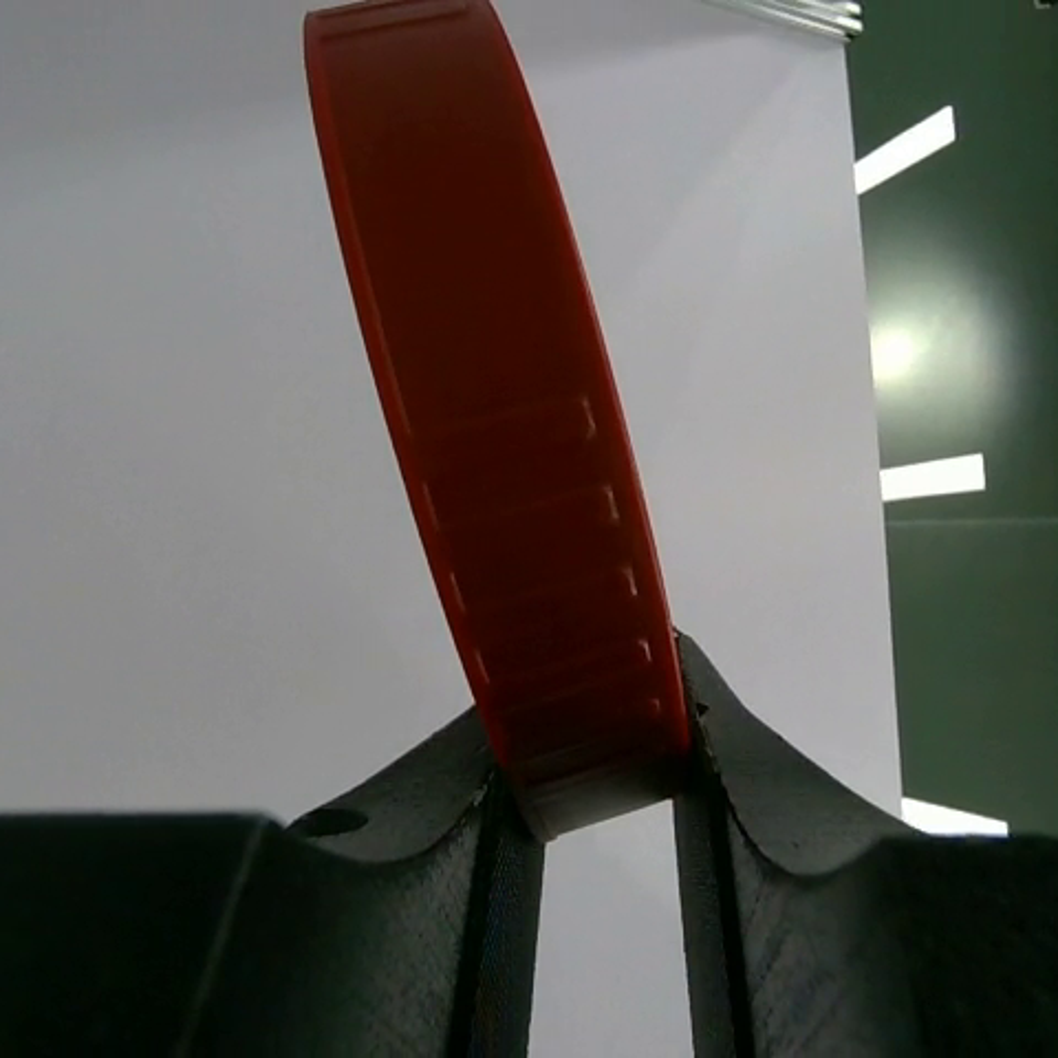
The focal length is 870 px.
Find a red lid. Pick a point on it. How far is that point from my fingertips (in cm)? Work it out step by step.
Where the fingertips would meet: pixel (608, 654), depth ≈ 14.9 cm
Red lid: pixel (477, 309), depth ≈ 8.1 cm
Forward = object depth - fingertip depth = 8.1 - 14.9 = -6.8 cm
Right of the fingertips ≈ -1.1 cm
Down from the fingertips ≈ -4.1 cm
Total distance = √(forward² + right² + down²) = √((-6.8)² + (-1.1)² + (-4.1)²) = 8.0 cm
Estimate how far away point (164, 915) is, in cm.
3.1
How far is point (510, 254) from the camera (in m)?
0.081
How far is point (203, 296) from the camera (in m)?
0.639
